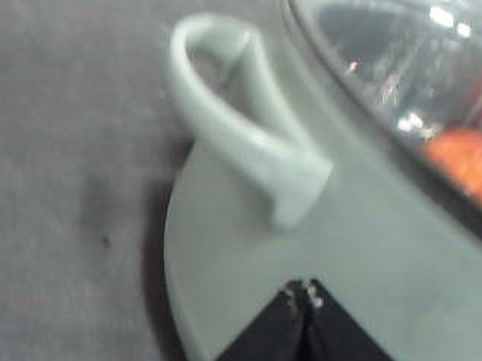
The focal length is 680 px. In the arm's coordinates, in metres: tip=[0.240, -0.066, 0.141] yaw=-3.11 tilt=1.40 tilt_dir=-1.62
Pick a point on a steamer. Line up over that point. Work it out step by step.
Steamer: pixel (384, 283)
Going straight down, the gripper lands: below the image
Offset right in the image ≈ 0.033 m
Offset up in the image ≈ 0.041 m
Image right, in the arm's axes = (cos(yaw), sin(yaw)) = (cos(-3.11), sin(-3.11)) = (-1.000, -0.032)
Image up, in the arm's axes = (-sin(yaw), cos(yaw)) = (0.032, -1.000)
Move = offset right × image right + offset up × image up = 0.033 × (-1.000, -0.032) + 0.041 × (0.032, -1.000) = (-0.032, -0.042) m
Goal = tip + move = (0.240, -0.066) + (-0.032, -0.042) = (0.208, -0.108) m
Length of the move = √((-0.032)² + (-0.042)²) = 0.053 m
Lined up already (within 0.02 m)? 0.053 ≥ 0.02, so no
